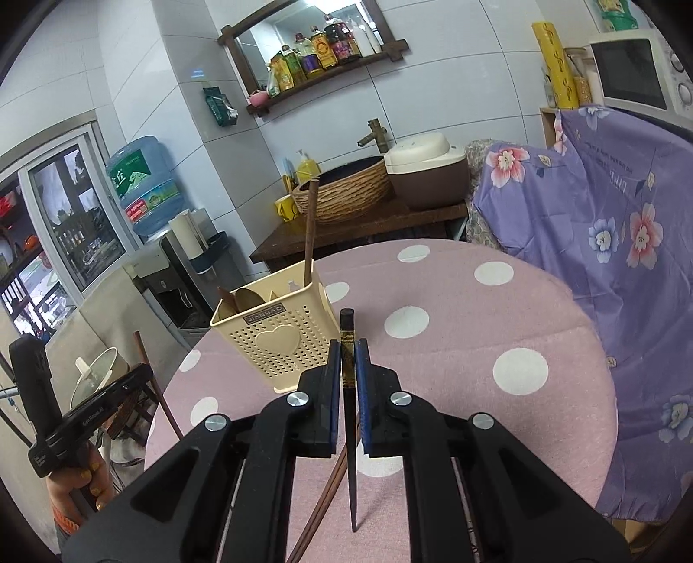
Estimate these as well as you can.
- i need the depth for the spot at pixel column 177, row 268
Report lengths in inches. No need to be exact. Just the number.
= 32
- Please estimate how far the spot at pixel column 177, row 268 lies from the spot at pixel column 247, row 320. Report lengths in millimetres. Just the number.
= 736
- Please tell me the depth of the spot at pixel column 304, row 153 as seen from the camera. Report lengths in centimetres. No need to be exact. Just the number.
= 112
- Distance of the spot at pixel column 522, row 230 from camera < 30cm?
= no
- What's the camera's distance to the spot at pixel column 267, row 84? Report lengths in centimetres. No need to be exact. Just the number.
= 89
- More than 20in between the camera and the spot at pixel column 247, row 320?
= no
